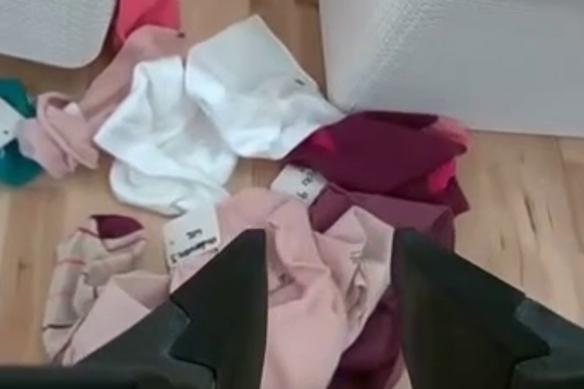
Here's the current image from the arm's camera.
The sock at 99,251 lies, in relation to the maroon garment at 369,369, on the left side of it in the image.
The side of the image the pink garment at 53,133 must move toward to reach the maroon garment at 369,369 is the right.
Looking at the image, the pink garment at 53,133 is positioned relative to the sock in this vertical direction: up.
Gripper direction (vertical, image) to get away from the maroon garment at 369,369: up.
